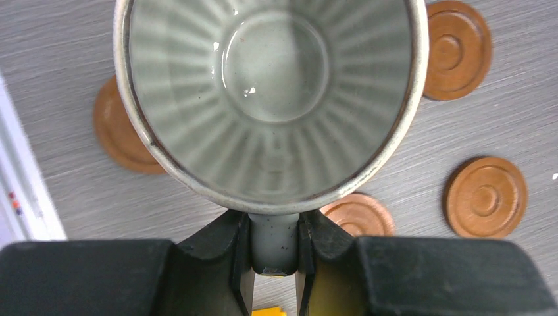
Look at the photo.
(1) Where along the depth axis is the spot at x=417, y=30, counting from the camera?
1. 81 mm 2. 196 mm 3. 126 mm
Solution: 1.
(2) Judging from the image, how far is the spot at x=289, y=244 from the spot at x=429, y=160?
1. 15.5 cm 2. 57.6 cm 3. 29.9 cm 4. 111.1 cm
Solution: 3.
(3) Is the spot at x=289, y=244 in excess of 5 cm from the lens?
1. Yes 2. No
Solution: 1.
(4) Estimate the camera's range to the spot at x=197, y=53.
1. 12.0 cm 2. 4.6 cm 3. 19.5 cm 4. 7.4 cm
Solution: 1.
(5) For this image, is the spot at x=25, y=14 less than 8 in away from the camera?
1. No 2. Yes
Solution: 1.
